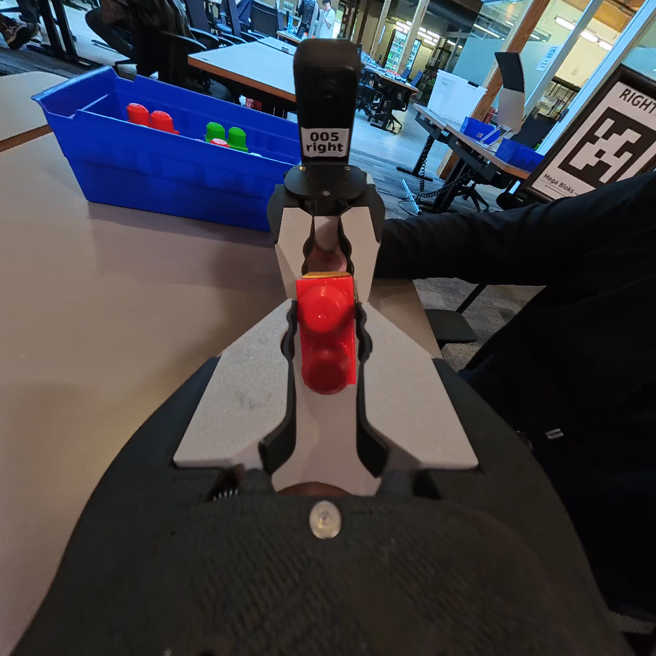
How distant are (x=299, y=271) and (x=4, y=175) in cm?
41.9

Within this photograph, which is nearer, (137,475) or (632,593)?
(137,475)

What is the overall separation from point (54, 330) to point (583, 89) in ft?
19.039

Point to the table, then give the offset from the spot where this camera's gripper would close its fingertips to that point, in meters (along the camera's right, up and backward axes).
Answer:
(124,319), offset (-0.182, -0.007, -0.095)

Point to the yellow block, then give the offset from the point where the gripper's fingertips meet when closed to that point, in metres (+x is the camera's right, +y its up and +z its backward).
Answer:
(325, 274), offset (-0.001, 0.013, 0.012)

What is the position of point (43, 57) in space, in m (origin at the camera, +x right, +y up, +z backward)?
(-2.931, 2.780, -2.833)

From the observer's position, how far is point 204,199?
13.98 inches

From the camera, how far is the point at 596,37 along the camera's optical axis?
146.54 inches

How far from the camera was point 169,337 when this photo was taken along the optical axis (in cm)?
24.8

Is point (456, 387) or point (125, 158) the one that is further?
point (125, 158)

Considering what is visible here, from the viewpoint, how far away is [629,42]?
3.156 meters

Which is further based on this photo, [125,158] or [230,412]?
[125,158]

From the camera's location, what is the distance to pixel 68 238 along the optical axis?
291mm

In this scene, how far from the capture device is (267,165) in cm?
33.0

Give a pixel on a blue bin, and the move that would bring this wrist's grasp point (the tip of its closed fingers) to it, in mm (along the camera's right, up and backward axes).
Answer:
[170, 177], offset (-187, 165, -176)

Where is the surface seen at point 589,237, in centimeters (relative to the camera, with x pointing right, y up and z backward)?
(33.0, 11.5, -34.8)

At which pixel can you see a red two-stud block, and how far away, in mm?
(325, 333), 131 mm

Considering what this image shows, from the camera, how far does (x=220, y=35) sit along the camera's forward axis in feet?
9.352

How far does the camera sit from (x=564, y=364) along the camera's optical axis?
0.333 meters

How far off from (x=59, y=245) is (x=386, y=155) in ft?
15.467

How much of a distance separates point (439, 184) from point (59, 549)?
4438 millimetres
